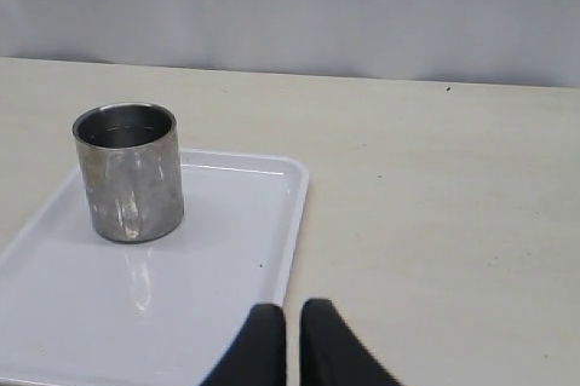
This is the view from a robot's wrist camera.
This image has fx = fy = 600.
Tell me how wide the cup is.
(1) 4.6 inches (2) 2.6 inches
2
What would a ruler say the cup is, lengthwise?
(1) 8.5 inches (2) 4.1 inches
2
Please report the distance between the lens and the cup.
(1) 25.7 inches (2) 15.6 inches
2
